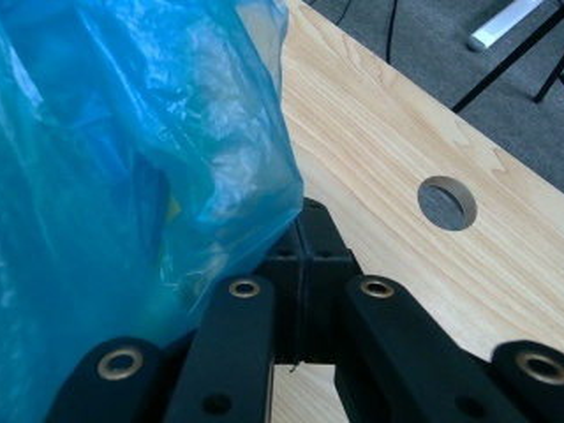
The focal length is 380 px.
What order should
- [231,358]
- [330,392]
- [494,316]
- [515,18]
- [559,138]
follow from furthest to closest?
1. [515,18]
2. [559,138]
3. [494,316]
4. [330,392]
5. [231,358]

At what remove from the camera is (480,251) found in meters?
0.31

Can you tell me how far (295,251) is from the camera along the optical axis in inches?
3.40

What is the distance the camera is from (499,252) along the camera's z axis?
1.027 feet

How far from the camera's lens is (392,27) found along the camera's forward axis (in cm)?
131.9

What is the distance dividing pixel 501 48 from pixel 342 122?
131.3 cm

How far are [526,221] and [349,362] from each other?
0.32m

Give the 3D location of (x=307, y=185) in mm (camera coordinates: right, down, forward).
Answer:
(20, -20, 310)

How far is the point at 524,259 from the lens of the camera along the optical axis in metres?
0.31

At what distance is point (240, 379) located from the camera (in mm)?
50

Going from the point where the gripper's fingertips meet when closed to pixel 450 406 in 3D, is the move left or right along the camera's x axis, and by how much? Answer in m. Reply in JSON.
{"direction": "right", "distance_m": 0.021}

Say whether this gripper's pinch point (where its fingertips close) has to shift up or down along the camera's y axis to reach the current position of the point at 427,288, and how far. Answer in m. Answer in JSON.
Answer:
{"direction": "down", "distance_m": 0.050}

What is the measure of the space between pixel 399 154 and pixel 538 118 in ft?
3.80

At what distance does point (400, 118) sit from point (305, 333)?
0.31 meters

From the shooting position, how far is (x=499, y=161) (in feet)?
1.15

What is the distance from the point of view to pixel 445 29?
4.446 ft

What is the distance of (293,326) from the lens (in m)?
0.08

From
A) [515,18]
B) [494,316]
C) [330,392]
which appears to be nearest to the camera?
[330,392]

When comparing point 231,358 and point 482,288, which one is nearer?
point 231,358

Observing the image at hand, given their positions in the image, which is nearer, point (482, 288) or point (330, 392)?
point (330, 392)

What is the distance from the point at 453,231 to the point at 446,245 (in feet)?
0.05

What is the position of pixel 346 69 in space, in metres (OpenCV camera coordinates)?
(0.060, -0.134, 0.368)

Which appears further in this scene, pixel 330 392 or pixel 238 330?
pixel 330 392

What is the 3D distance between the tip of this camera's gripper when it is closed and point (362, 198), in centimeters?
21.1

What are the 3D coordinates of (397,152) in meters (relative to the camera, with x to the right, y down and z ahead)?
(0.098, -0.051, 0.337)

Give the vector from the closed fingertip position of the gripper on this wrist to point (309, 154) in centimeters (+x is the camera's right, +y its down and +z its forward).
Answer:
(2.3, -5.4, 21.0)

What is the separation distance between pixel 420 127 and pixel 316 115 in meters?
0.10
